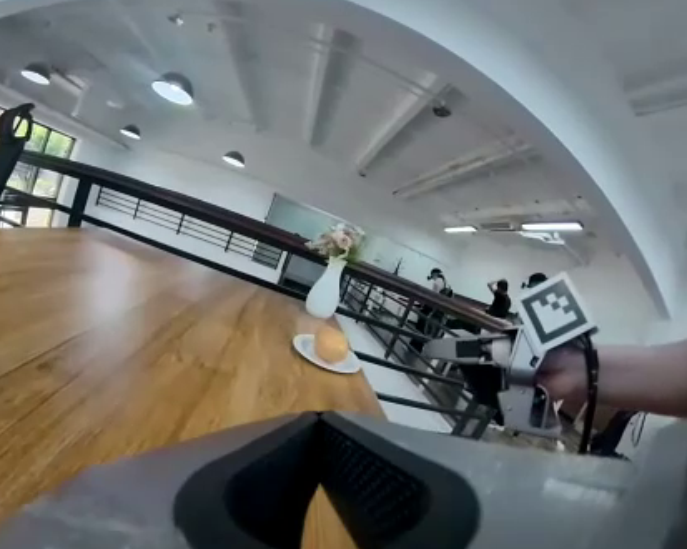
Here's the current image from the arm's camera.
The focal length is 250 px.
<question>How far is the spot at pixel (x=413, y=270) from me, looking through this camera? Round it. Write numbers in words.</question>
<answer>Six hundred fifty-four centimetres.</answer>
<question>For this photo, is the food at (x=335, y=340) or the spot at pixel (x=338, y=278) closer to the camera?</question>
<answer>The food at (x=335, y=340).</answer>
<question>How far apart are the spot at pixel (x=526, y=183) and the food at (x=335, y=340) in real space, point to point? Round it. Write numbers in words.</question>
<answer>Five hundred ten centimetres.</answer>
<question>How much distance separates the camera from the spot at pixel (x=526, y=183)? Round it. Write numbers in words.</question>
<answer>Three hundred ninety-five centimetres.</answer>
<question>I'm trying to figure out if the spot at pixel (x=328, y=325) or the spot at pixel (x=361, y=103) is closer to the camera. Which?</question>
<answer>The spot at pixel (x=328, y=325).</answer>
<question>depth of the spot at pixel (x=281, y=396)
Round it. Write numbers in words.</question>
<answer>Thirty-three centimetres.</answer>
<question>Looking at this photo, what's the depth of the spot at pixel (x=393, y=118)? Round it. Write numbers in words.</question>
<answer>Three hundred eighty-nine centimetres.</answer>
